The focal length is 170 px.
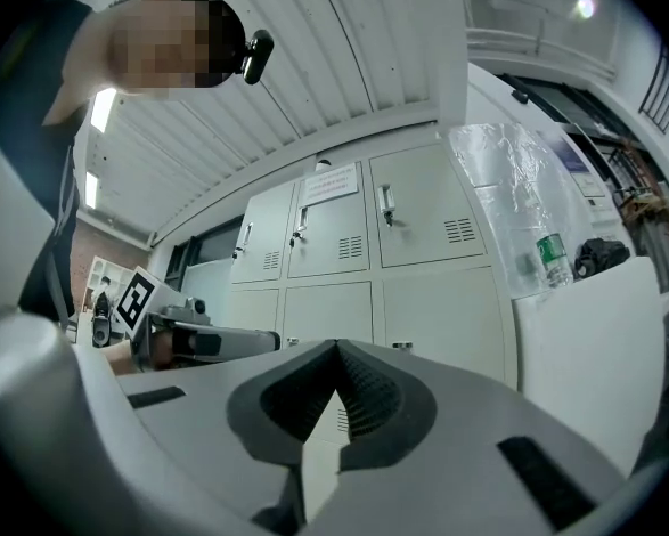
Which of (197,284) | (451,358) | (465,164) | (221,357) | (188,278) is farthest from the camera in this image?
(188,278)

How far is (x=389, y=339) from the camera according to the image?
36.6 centimetres

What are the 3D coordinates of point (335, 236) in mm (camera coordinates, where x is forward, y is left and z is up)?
(510, -3, 94)

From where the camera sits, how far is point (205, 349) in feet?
0.439

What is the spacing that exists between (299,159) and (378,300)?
163.2 cm

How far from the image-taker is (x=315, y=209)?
1.905 feet

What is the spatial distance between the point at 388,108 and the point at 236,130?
1435 millimetres

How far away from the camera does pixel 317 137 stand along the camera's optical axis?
1350 mm

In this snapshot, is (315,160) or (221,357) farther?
(315,160)

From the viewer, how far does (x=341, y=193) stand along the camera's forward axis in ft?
1.819

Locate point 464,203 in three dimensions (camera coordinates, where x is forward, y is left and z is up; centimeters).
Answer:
(37.6, -34.8, 17.1)

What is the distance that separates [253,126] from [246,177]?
583mm

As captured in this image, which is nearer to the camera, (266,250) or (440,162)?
(440,162)

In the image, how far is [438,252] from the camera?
376 millimetres

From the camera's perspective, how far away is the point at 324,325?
440mm

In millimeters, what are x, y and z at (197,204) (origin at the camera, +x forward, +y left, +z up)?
(2186, 2130, 956)

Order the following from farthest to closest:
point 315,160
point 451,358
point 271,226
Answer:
point 315,160, point 271,226, point 451,358

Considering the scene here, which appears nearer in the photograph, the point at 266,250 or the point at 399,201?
the point at 399,201

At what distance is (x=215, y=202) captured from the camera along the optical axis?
2011 millimetres

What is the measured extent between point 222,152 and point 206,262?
1648mm

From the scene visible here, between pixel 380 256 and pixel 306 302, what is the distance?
24.2cm

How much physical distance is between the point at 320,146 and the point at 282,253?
1.298 meters

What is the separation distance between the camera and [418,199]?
435 mm
